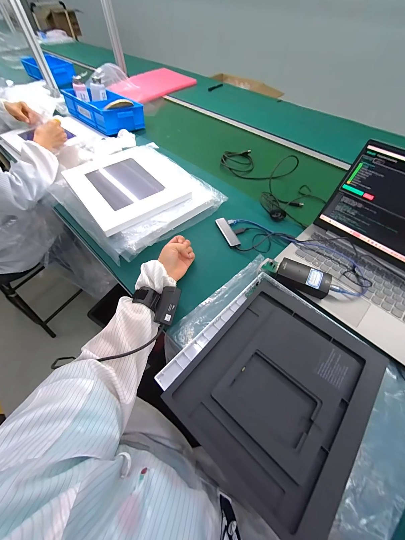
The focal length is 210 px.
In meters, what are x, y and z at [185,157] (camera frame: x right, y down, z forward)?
(-0.064, -0.431, 0.804)

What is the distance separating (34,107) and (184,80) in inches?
33.32

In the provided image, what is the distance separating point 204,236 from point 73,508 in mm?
484

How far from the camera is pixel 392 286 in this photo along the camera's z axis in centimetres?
46.0

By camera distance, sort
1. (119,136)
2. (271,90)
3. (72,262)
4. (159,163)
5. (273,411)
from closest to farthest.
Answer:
1. (273,411)
2. (159,163)
3. (119,136)
4. (72,262)
5. (271,90)

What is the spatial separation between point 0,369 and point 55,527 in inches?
61.47

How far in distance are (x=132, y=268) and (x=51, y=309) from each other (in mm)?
1020

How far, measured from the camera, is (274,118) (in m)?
1.05

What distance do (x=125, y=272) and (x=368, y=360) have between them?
1.679 ft

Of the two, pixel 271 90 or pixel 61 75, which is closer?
pixel 61 75

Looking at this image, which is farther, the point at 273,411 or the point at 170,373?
the point at 170,373

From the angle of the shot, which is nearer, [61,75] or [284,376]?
[284,376]

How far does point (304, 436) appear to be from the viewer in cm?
29.7

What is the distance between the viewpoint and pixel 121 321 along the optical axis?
35.9cm

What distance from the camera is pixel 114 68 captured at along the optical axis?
0.99 metres

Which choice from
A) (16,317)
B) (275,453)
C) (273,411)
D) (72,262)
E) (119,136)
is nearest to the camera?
(275,453)

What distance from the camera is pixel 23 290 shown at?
134.4 cm

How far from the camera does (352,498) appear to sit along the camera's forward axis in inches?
11.27

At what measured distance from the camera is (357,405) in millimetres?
318

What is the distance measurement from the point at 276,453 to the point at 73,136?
1131mm

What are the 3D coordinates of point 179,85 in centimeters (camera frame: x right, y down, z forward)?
(-13.8, -111.3, 127.4)

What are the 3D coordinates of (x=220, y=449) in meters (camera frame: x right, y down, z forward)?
(0.026, 0.252, 0.296)

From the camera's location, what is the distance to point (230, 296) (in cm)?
45.3
